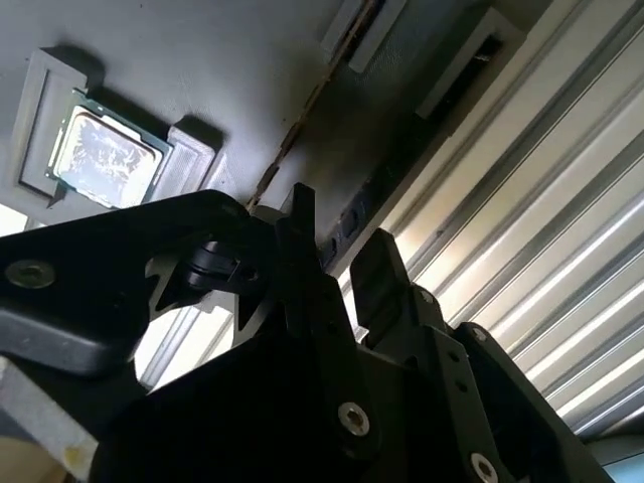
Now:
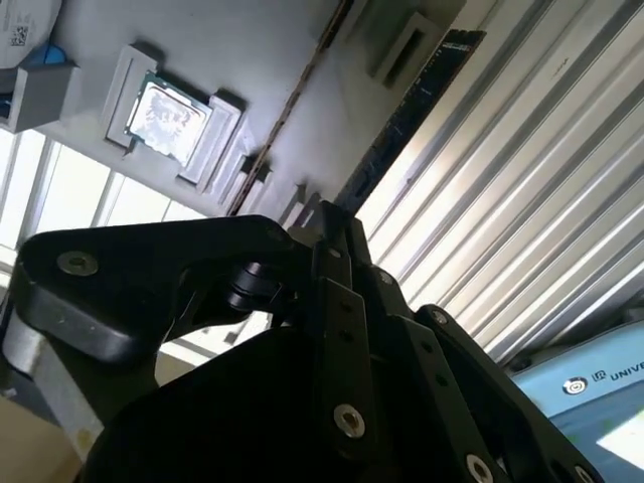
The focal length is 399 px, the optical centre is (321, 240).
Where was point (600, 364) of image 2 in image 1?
out of view
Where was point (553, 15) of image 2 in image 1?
out of view
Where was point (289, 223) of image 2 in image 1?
hidden
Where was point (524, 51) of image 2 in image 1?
[630, 73]
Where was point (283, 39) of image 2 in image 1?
[280, 47]
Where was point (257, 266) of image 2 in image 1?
moved
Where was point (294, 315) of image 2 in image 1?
on the gripper
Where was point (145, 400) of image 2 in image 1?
on the gripper
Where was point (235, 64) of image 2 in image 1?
[208, 82]
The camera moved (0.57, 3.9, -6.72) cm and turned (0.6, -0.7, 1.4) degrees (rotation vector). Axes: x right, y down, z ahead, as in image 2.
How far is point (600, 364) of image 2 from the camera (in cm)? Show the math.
Match in image 1: out of view, so can't triangulate
Depth by eye ~ 28.0 cm
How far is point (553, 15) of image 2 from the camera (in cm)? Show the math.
Match in image 1: out of view, so can't triangulate
Depth by eye ~ 20.6 cm
